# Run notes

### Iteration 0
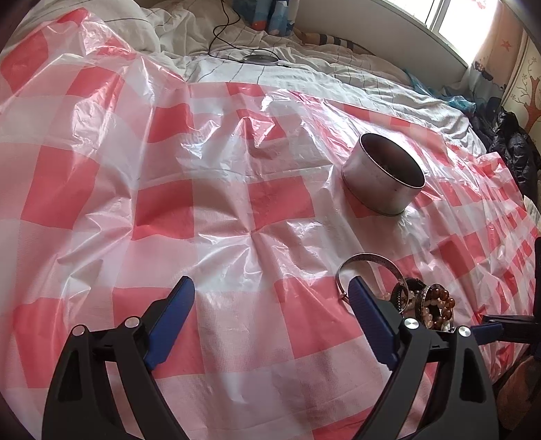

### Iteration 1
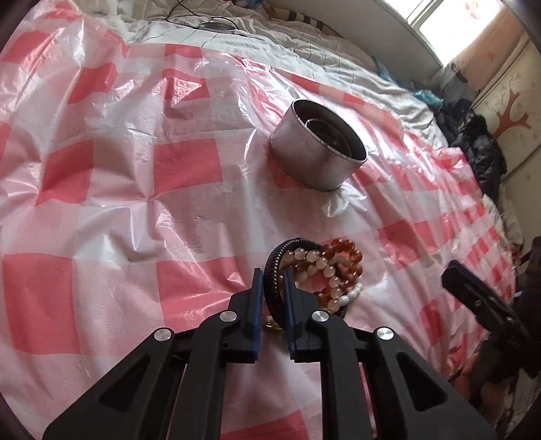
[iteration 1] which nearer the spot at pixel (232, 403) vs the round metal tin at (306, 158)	The spot at pixel (232, 403)
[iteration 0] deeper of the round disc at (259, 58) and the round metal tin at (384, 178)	The round disc
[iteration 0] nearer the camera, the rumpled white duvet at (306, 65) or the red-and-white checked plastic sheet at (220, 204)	The red-and-white checked plastic sheet
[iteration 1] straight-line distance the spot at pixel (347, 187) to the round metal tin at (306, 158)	0.076 m
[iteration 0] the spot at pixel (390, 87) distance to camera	0.577 m
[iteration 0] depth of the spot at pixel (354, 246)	0.183 m
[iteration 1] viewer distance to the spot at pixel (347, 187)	0.233 m
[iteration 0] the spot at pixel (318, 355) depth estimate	0.111 m
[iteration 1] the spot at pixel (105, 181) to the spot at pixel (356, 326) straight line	0.224 m
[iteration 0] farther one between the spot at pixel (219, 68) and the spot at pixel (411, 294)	The spot at pixel (219, 68)
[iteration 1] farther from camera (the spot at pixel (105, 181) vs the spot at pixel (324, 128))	The spot at pixel (324, 128)
